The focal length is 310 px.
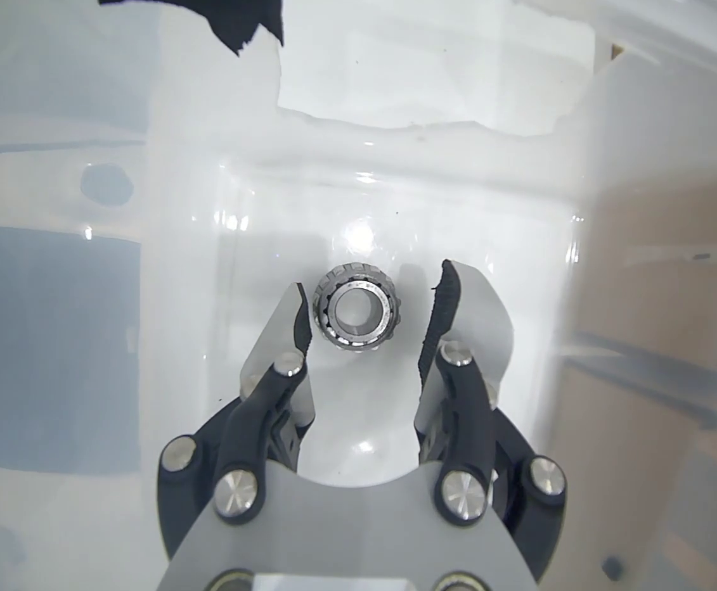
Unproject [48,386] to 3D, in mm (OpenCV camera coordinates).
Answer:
(-142, 42, 133)

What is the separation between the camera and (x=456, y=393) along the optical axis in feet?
0.253

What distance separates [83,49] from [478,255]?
0.635 feet

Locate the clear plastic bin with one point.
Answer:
(634, 60)

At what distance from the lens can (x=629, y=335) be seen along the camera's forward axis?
0.118m

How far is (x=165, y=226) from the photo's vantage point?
0.127 meters

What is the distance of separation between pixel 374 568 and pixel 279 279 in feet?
0.350

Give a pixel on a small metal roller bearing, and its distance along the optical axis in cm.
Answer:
(357, 312), 13.2 cm

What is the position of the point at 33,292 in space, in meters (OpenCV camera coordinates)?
(-0.144, -0.001, 0.127)

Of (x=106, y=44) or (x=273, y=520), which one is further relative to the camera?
(x=106, y=44)

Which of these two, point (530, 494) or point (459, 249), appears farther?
point (459, 249)

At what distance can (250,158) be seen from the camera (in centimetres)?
12.6

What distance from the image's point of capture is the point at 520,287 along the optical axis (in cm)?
14.4

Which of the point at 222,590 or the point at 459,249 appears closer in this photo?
the point at 222,590

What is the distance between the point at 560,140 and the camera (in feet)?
0.444

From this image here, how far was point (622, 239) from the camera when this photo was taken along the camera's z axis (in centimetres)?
12.3

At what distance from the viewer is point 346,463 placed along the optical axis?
150mm

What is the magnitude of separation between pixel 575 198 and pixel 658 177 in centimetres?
3.2

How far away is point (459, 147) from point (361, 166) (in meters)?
0.046
